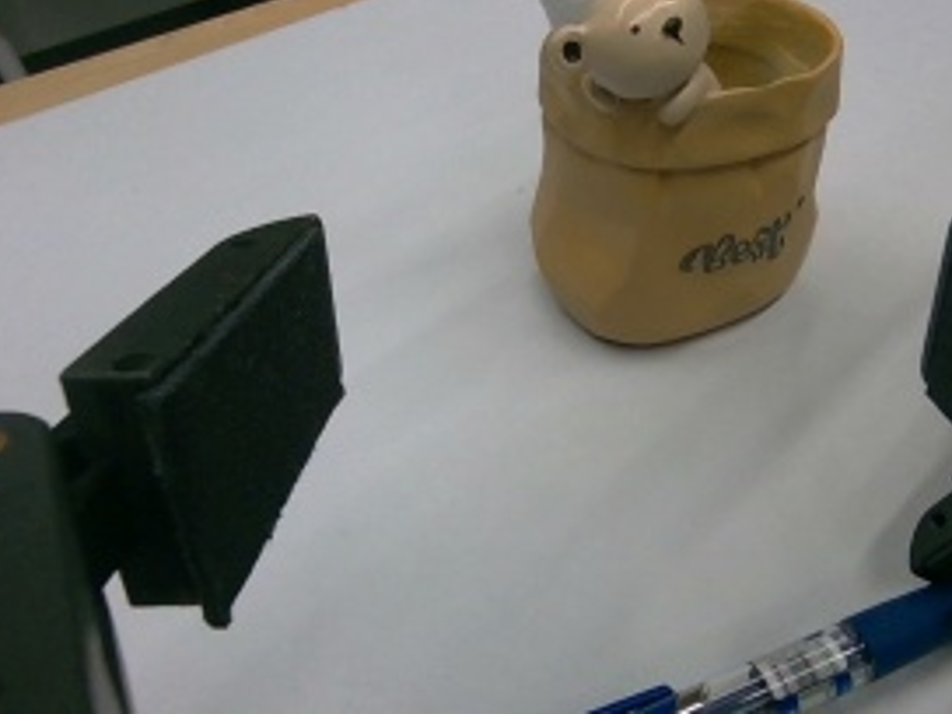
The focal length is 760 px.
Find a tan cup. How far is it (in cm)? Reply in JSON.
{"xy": [677, 208], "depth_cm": 19.0}
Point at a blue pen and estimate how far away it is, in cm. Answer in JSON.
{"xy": [852, 652], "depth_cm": 14.5}
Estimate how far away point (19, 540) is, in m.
0.054
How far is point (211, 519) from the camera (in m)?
0.073
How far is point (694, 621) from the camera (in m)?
0.162
